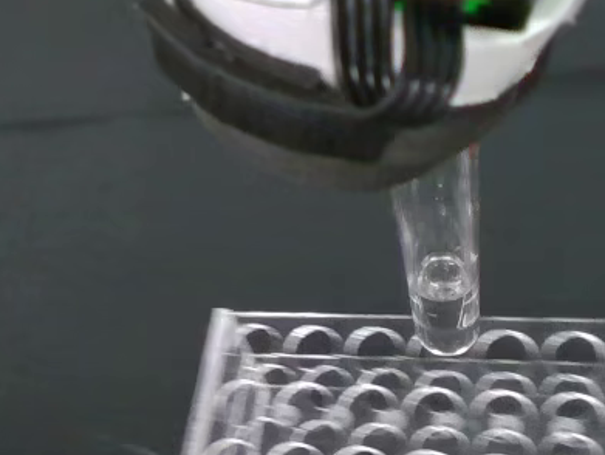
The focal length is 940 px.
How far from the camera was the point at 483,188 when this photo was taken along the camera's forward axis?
1.568 feet

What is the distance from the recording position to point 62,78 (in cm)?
58.5

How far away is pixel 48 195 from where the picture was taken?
53.2cm

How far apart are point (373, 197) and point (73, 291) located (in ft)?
0.54

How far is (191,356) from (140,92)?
187mm

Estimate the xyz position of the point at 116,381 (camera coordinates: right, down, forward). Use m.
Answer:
(-0.090, 0.075, 0.453)

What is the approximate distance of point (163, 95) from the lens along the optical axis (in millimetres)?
559

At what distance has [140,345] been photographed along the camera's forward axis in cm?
46.3

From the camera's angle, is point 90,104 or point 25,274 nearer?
point 25,274

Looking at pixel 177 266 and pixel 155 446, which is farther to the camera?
pixel 177 266

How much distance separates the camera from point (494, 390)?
16.22 inches

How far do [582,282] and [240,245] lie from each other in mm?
167

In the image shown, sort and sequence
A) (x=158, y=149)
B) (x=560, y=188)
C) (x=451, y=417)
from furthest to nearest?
(x=158, y=149), (x=560, y=188), (x=451, y=417)

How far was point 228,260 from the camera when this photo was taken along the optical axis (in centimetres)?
48.2

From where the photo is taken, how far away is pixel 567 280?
44.0 centimetres

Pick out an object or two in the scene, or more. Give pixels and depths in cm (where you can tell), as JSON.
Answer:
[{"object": "rack", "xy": [463, 441], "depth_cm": 40.2}, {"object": "clear test tube", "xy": [443, 273]}]

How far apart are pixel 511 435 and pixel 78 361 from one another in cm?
21.1

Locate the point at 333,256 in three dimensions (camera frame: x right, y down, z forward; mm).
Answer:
(15, 14, 471)
